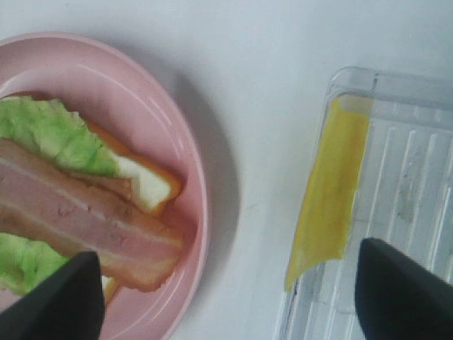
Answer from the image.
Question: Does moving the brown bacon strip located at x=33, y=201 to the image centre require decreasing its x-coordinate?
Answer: no

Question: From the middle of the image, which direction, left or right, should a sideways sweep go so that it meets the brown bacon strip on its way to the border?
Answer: left

